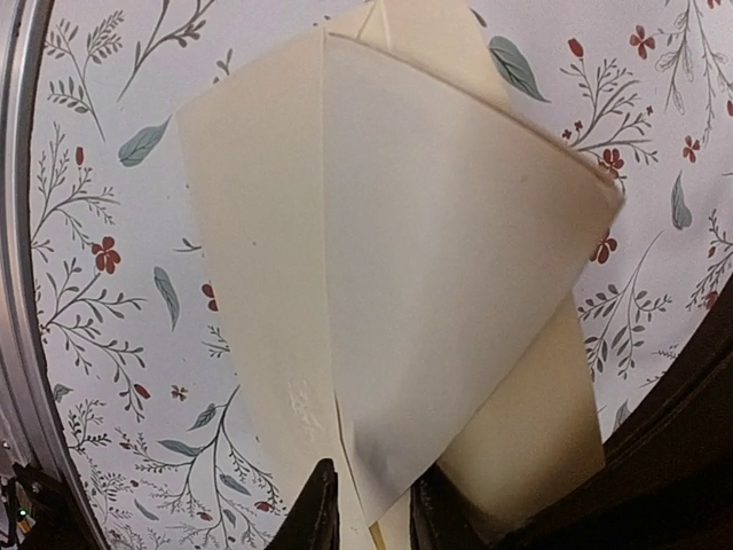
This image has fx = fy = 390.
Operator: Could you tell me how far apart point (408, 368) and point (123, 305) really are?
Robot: Approx. 151mm.
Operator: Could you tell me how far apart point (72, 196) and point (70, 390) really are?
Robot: Approx. 129mm.
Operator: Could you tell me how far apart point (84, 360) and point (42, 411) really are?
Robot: Approx. 89mm.
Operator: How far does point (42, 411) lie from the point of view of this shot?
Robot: Approx. 202mm.
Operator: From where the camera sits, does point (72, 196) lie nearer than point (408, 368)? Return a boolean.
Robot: False
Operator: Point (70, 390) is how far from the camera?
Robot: Approx. 191mm.
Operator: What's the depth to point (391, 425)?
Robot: Approx. 96mm.
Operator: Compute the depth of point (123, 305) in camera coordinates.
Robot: Approx. 167mm.
